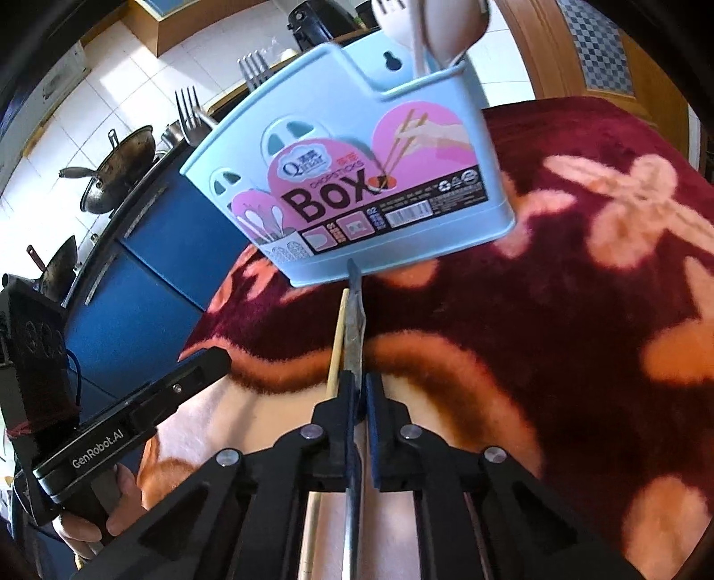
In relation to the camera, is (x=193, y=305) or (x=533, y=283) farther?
(x=193, y=305)

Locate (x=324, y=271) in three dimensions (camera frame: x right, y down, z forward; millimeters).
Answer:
(-26, -29, 207)

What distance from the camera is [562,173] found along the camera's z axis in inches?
5.78

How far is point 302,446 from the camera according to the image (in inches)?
2.86

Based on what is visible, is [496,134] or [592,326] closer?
[592,326]

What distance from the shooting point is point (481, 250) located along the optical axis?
0.495 ft

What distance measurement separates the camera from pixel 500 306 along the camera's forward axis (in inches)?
4.72

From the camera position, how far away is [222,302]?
0.30 m

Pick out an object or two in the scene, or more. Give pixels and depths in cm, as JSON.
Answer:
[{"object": "wooden chopstick", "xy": [337, 344], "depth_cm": 15.1}, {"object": "fleece blanket", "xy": [580, 290], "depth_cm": 9.9}, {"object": "blue chopstick box", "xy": [357, 179], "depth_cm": 13.6}, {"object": "metal utensil", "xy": [354, 321], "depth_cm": 14.7}]

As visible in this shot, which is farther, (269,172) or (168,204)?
(168,204)

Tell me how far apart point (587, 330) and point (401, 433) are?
3.58 inches

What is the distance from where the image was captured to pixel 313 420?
0.09 metres

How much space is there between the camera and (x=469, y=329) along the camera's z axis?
122 mm

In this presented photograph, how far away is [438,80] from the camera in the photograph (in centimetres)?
8.7

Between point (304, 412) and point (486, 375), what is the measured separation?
9.6 cm

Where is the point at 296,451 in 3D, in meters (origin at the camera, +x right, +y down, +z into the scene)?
(-0.018, 0.041, 0.070)

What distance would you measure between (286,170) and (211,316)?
0.22 meters

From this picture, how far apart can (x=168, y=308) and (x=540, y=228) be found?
732 mm
